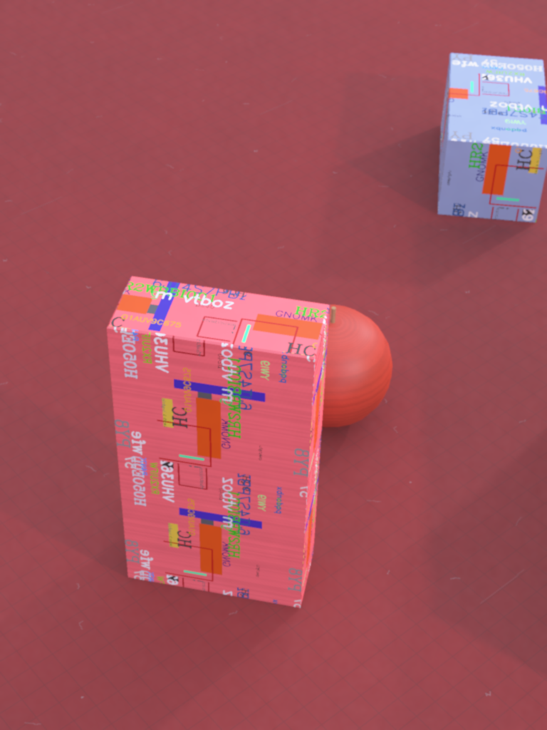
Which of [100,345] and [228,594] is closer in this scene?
[228,594]

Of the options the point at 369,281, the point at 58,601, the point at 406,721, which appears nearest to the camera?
the point at 406,721

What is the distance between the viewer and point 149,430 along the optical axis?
57.7 cm

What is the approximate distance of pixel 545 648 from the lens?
24.67 inches

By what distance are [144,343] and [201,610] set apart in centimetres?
16.6

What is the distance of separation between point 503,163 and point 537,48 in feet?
0.89

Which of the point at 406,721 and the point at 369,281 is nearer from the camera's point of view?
the point at 406,721

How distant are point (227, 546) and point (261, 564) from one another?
0.02 m

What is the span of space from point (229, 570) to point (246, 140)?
43.6cm

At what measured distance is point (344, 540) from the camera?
675mm

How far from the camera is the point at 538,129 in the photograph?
2.863ft

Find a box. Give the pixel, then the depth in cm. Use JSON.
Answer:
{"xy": [218, 436], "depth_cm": 57.1}

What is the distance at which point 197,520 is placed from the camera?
2.008 feet

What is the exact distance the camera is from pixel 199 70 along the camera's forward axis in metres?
1.05

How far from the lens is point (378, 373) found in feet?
2.31

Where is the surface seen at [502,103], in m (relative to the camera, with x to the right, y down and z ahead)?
(0.163, -0.186, 0.898)

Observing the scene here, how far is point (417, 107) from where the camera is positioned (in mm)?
1014

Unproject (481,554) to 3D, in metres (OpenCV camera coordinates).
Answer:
(0.111, 0.100, 0.671)
